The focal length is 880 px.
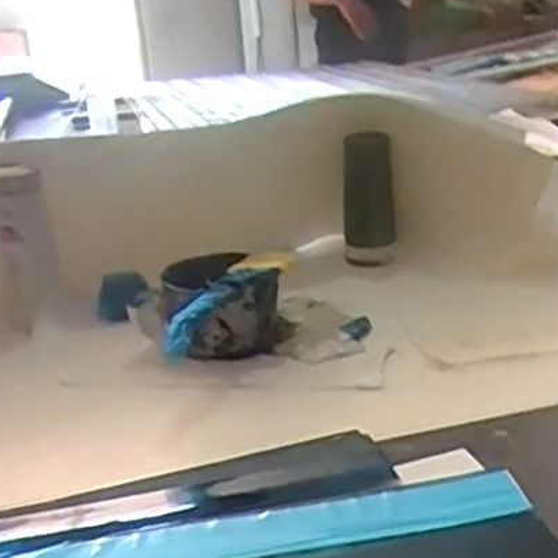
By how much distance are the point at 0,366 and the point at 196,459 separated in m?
0.427

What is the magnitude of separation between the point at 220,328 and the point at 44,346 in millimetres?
264

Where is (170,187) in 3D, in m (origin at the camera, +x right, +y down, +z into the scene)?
(-0.142, -0.120, 1.153)

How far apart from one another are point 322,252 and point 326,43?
167.5 cm

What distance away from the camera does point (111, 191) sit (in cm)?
112.1

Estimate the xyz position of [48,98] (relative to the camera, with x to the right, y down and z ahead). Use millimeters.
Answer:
(-700, -549, 2689)

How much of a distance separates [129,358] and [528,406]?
1.531 feet

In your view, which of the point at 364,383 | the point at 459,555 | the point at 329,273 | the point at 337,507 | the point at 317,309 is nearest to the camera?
the point at 459,555

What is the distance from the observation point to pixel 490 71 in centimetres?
233.4

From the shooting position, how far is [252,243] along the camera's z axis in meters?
1.241

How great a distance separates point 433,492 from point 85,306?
2.064 ft

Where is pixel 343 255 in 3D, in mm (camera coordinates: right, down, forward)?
(92, -33, 1259)

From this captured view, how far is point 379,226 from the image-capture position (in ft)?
4.000

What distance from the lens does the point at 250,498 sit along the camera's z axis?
0.724m

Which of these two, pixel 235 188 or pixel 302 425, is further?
pixel 235 188

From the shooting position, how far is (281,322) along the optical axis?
1051 mm

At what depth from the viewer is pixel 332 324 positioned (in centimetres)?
103.8

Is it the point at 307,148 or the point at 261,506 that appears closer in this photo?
the point at 261,506

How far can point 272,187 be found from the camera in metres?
1.186

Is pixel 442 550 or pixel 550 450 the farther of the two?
pixel 550 450

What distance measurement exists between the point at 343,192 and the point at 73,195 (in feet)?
1.190

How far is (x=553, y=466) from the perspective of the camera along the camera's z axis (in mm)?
732

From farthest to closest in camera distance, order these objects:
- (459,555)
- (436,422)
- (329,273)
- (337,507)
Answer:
(329,273) → (436,422) → (337,507) → (459,555)
